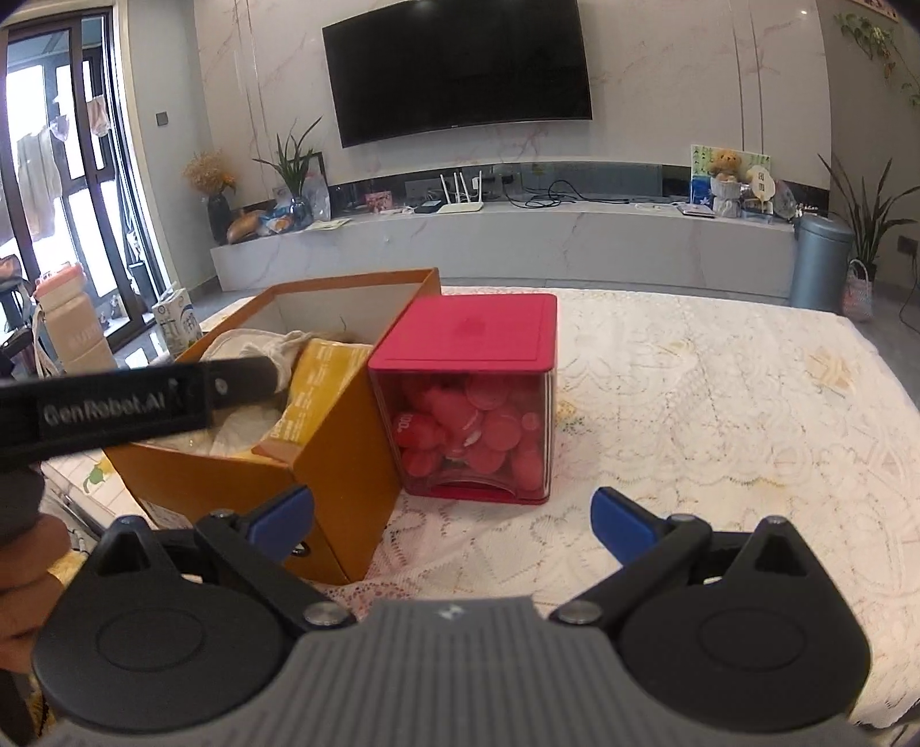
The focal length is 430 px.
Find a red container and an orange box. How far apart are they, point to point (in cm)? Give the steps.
Red container: at (464, 372), depth ~ 25.8 cm
Orange box: at (346, 465), depth ~ 25.3 cm
Gap in the image plane ~ 9.1 cm
Depth gap = 25.8 - 25.3 = 0.5 cm
Total distance = sqrt(gap in the image plane**2 + depth gap**2) = sqrt(9.1**2 + 0.5**2) = 9.1 cm
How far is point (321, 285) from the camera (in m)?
0.462
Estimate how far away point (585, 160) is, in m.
1.641
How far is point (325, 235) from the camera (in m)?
1.984
